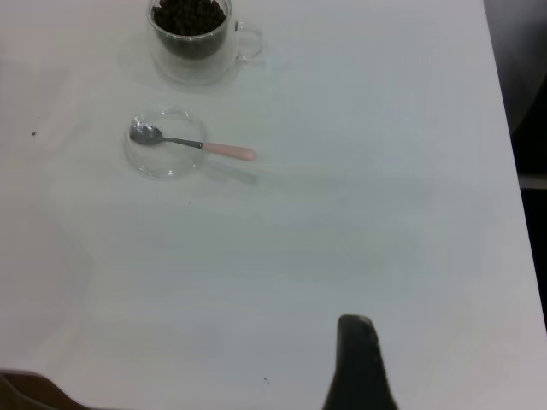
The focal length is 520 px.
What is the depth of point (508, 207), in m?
0.52
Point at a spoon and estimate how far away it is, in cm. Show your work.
Location: (145, 134)
Edge pixels: (129, 131), (254, 156)
Size in the image = √((254 - 129)² + (156 - 131)²) = 127 px
Physical size ≈ 13.2 cm
Distance = focal length · physical size / size in the image = 520 · 13.2 / 127 = 54.0 cm
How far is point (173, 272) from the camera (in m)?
0.47
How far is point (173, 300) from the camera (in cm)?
46.1
